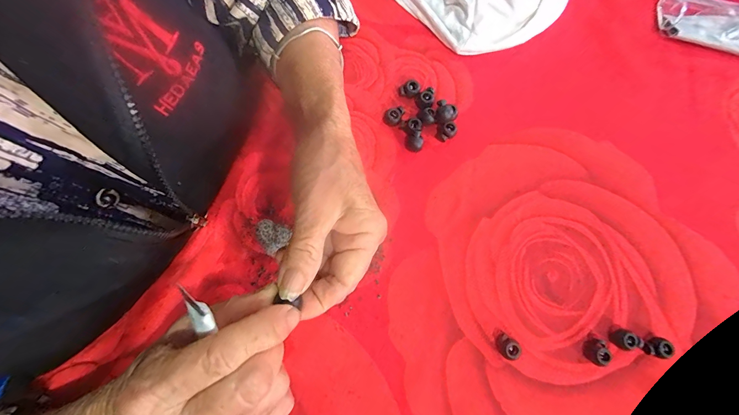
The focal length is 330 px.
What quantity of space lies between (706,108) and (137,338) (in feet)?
1.718

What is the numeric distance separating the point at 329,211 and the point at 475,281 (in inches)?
5.84

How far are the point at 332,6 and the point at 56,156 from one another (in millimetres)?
210

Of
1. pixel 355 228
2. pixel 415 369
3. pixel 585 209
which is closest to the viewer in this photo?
pixel 355 228

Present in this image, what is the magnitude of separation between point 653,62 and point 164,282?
1.560 ft

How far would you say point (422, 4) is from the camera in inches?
12.39

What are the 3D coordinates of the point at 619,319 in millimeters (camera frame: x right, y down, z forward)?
(201, 90, 267)

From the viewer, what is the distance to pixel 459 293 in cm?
27.1

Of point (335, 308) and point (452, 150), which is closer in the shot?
point (335, 308)

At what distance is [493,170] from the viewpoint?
0.975ft

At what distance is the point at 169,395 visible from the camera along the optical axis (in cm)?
14.6

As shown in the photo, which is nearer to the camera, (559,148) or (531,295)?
(531,295)

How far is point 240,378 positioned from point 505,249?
21.9cm

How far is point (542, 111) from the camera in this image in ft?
1.018

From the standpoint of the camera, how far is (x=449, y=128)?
0.965 ft

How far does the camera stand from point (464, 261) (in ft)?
0.906

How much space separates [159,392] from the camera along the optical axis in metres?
0.145

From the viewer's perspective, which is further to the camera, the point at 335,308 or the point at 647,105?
the point at 647,105

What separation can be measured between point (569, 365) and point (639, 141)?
0.682 ft

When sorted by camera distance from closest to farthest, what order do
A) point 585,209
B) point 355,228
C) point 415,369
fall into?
point 355,228, point 415,369, point 585,209

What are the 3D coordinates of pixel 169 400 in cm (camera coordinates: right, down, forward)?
(-8.9, 8.6, 14.6)

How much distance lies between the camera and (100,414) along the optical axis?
0.188 m

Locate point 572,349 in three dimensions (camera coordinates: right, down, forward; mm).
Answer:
(159, 112, 260)
